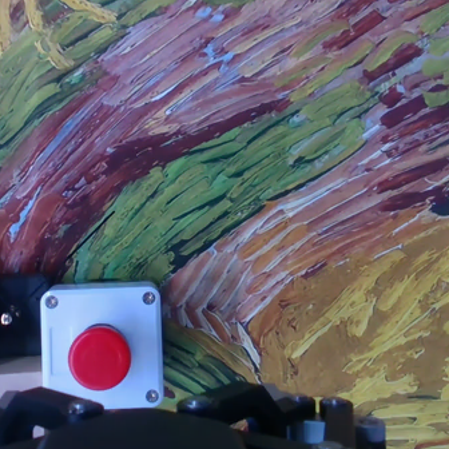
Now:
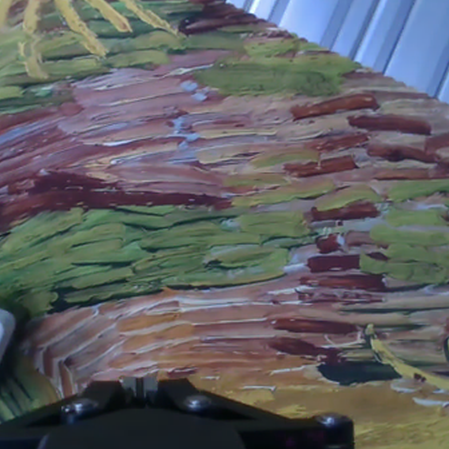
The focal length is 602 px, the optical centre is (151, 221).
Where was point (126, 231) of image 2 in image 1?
[208, 169]
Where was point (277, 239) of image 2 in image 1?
[345, 114]
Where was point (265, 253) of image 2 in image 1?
[340, 130]
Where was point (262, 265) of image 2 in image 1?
[342, 142]
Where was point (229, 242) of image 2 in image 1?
[303, 136]
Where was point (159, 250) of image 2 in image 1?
[245, 171]
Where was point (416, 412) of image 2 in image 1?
out of view
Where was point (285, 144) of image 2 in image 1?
[314, 26]
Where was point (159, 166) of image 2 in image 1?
[210, 97]
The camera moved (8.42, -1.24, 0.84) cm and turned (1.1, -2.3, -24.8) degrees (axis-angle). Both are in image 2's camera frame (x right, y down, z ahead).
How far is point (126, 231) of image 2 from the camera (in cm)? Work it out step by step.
Match in image 1: (208, 169)
Lens distortion: small
Without the rotation = (208, 169) rotated by (-1.1, 2.3, 24.8) degrees = (246, 214)
Shift in x = 246 - 126 = 120 px
Pixels from centre = 246 - 151 = 95 px
Depth = (focal length · move right - pixels from centre · move ahead) / shift = (602 · 8.42 - 95 · 0.84) / 120 = (5068.84 - 79.8) / 120 = 4989.04 / 120 = 41.6 cm
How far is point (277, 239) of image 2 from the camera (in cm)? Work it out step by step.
Match in image 1: (345, 114)
Lens distortion: small
Without the rotation = (345, 114) rotated by (-1.1, 2.3, 24.8) degrees = (396, 222)
Shift in x = 396 - 277 = 119 px
Pixels from centre = 396 - 151 = 245 px
Depth = (focal length · move right - pixels from centre · move ahead) / shift = (602 · 8.42 - 245 · 0.84) / 119 = (5068.84 - 205.8) / 119 = 4863.04 / 119 = 40.9 cm
